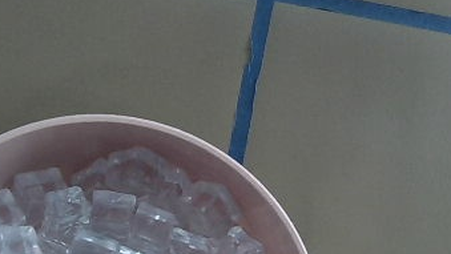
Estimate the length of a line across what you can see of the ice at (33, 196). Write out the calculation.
Physical size ~ 2.5 cm
Edge pixels: (18, 204), (62, 182)
Apparent size = sqrt((62 - 18)**2 + (204 - 182)**2) = 49 px
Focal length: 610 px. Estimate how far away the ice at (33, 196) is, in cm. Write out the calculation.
Distance from the camera = focal length * physical size / apparent size = 610 * 2.5 / 49 = 31.1 cm
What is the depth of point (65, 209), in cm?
31.4
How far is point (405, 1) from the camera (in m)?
0.37
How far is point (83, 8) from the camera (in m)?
0.37
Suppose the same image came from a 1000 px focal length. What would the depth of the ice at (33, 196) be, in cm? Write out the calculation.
Distance from the camera = focal length * physical size / apparent size = 1000 * 2.5 / 49 = 51.0 cm
